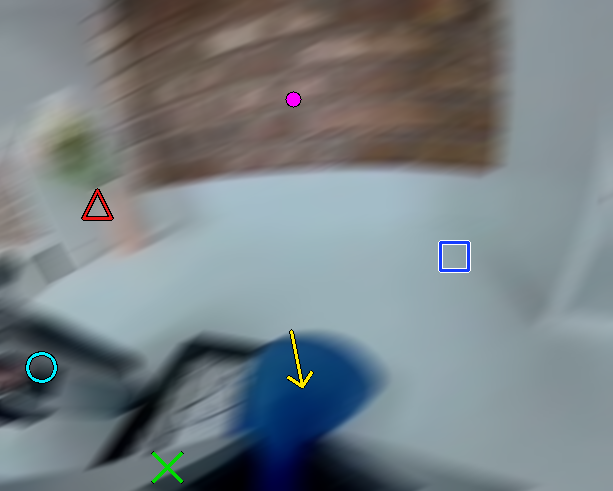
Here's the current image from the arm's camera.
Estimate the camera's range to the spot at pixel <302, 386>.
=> approximately 4.0 inches
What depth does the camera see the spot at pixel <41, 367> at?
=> approximately 3.5 inches
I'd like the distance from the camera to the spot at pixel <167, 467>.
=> approximately 2.2 inches
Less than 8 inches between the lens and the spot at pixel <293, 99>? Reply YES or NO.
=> NO
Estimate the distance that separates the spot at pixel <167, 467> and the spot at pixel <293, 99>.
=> approximately 20.6 inches
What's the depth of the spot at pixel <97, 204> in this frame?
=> approximately 17.6 inches
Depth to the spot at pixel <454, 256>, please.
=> approximately 12.0 inches
